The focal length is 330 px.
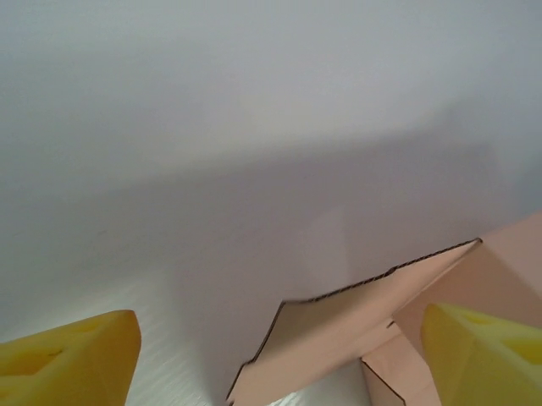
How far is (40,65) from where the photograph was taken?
124 mm

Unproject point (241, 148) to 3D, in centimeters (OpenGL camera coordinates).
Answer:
(-1.3, 2.7, -16.4)

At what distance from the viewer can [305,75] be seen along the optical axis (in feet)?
0.636

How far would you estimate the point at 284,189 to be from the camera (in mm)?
174

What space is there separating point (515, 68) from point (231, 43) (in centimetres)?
34.4

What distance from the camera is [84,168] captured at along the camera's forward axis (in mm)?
127

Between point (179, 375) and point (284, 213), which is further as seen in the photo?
point (284, 213)

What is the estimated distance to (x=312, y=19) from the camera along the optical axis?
0.671 feet

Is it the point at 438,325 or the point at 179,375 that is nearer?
the point at 438,325

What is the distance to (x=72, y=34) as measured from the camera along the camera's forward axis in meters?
0.132

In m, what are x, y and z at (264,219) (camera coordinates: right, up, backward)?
(-0.002, -0.008, -0.165)

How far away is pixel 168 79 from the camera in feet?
0.491

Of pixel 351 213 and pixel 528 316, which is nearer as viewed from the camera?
pixel 528 316

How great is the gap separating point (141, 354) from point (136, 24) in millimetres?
140

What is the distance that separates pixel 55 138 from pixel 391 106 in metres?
0.203

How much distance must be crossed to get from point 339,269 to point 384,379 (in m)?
0.070

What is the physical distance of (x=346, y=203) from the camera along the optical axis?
7.70 inches

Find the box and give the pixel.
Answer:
[339,334]
